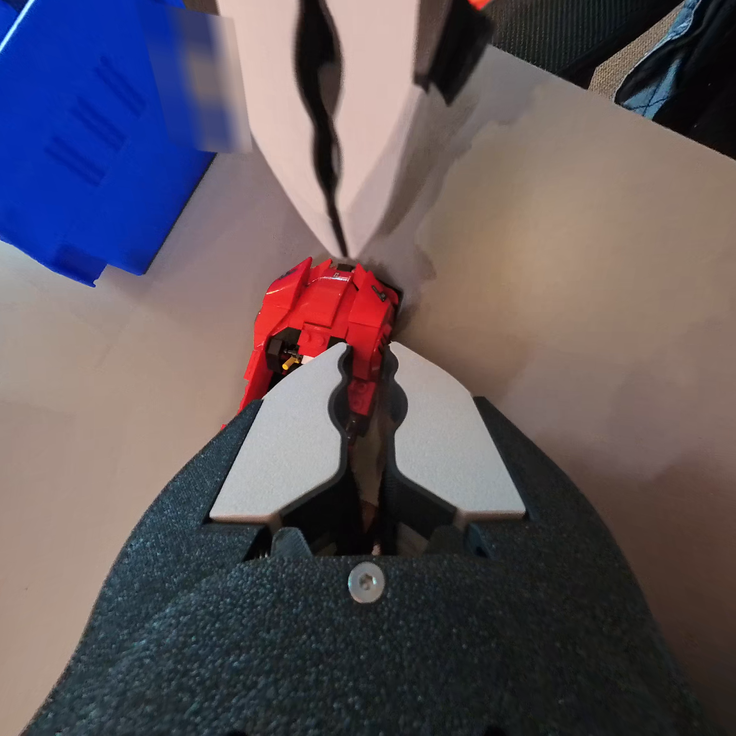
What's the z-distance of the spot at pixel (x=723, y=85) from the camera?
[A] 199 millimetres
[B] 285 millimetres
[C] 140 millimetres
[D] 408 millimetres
[A]
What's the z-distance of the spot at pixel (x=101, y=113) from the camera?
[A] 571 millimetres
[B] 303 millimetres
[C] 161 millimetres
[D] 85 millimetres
[C]
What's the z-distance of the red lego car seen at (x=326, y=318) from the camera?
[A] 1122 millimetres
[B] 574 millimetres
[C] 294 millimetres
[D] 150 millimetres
[D]
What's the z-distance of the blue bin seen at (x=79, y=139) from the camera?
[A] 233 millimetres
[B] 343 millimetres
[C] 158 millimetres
[C]
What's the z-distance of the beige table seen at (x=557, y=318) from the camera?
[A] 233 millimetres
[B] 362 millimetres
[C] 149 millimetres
[C]
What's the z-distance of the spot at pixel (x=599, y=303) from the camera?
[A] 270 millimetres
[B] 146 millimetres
[B]
